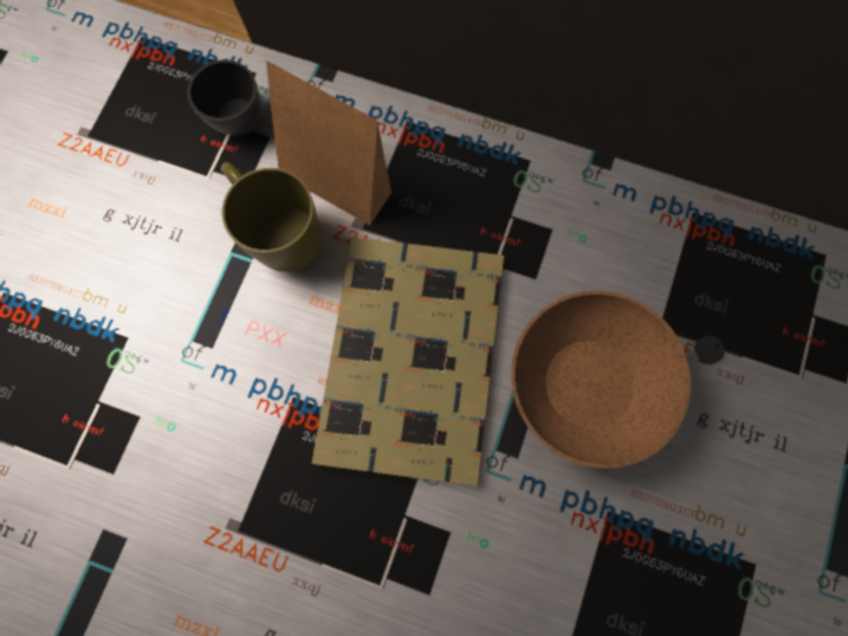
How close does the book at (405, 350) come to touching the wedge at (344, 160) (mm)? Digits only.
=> 16
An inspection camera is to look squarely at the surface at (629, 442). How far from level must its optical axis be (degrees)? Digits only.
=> 40
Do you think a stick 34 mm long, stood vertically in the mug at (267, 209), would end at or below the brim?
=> Yes.
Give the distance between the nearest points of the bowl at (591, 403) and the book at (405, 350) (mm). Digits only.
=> 30
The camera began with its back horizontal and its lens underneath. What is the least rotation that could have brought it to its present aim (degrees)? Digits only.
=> 15
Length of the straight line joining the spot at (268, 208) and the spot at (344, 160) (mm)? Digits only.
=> 93
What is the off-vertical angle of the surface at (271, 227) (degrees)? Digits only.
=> 90
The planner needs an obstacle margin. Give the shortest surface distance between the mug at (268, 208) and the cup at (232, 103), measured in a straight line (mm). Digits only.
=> 41
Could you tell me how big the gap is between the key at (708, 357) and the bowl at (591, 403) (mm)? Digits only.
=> 28
